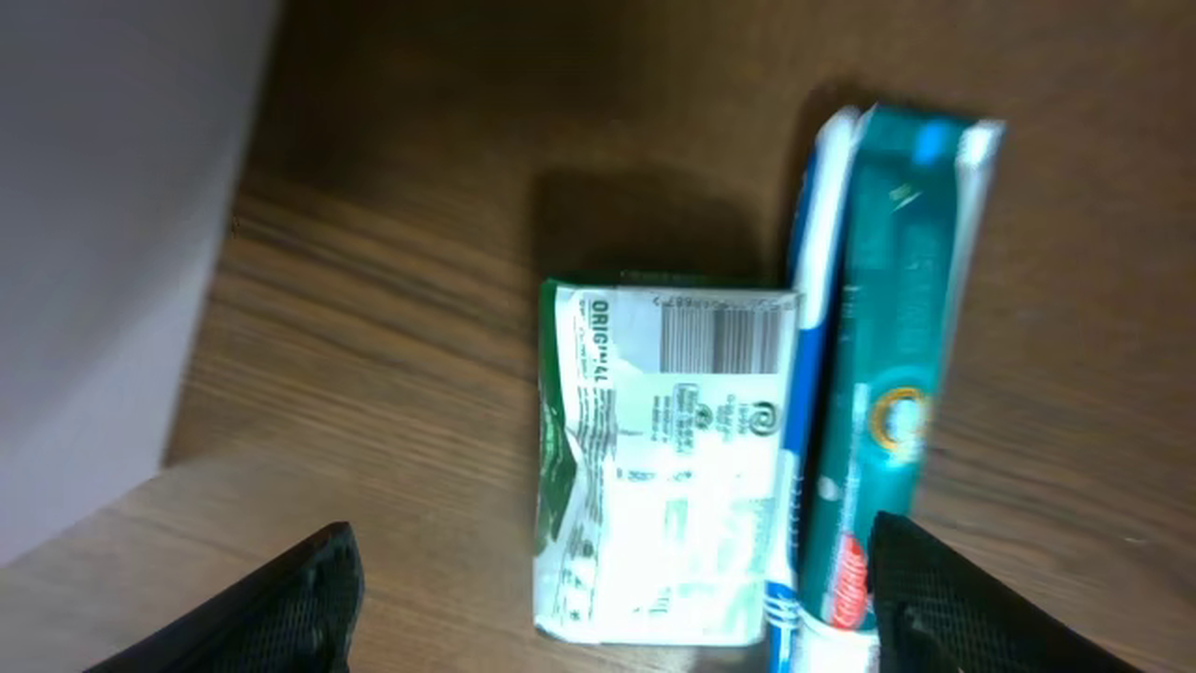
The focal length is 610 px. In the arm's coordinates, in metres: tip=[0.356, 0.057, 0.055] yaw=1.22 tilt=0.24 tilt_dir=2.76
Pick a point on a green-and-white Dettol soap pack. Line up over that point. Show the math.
Green-and-white Dettol soap pack: pixel (666, 357)
Where the gripper would land: (591, 463)
Offset right in the picture ≈ 0.015 m
Offset up in the picture ≈ 0.024 m
Picture right, in the arm's axes = (cos(yaw), sin(yaw)) = (cos(1.22), sin(1.22)) = (0.344, 0.939)
Picture up, in the arm's axes = (-sin(yaw), cos(yaw)) = (-0.939, 0.344)
Move = offset right × picture right + offset up × picture up = 0.015 × (0.344, 0.939) + 0.024 × (-0.939, 0.344) = (-0.017, 0.022) m
New position = tip + move = (0.356, 0.057) + (-0.017, 0.022) = (0.339, 0.079) m
Length of the move = √((-0.017)² + 0.022²) = 0.028 m
Lined up to begin with (within 0.02 m)? 0.028 ≥ 0.02, so no
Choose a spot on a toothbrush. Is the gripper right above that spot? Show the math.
Toothbrush: pixel (819, 212)
Where the gripper would land: (591, 463)
Offset right in the picture ≈ 0.053 m
Offset up in the picture ≈ 0.054 m
Picture right, in the arm's axes = (cos(yaw), sin(yaw)) = (cos(1.22), sin(1.22)) = (0.344, 0.939)
Picture up, in the arm's axes = (-sin(yaw), cos(yaw)) = (-0.939, 0.344)
Move = offset right × picture right + offset up × picture up = 0.053 × (0.344, 0.939) + 0.054 × (-0.939, 0.344) = (-0.032, 0.068) m
New position = tip + move = (0.356, 0.057) + (-0.032, 0.068) = (0.324, 0.125) m
Length of the move = √((-0.032)² + 0.068²) = 0.075 m
Lined up (within 0.02 m)? 0.075 ≥ 0.02, so no
